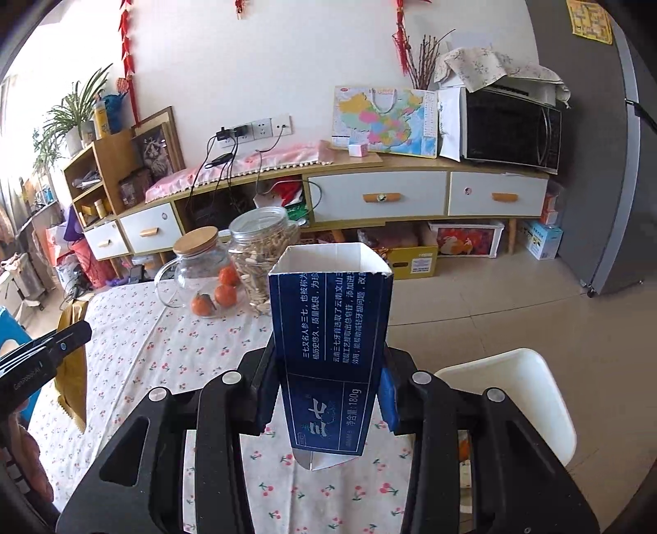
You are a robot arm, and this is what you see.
Q: Depth reading at the empty blue toothpaste box located at <332, 328>?
A: 8.7 cm
Q: I'm trying to figure out how much farther back the spot at <239, 206> is than the spot at <353, 371>. Any idea?
A: 88.7 cm
Q: Any idea how far the empty blue toothpaste box located at <332, 328> is from the spot at <312, 111>?
A: 105.8 cm
Q: Which of these is closer to the viewer: the spot at <469, 105> or the spot at <491, 380>?
A: the spot at <491, 380>
Q: How far does the camera sit from the spot at <226, 151>?
A: 99.4 cm
Q: How far away from the viewer does the spot at <312, 111> sit?
A: 90.2 cm
Q: How far is the spot at <226, 151> located from the spot at <491, 380>?
A: 122.4 cm
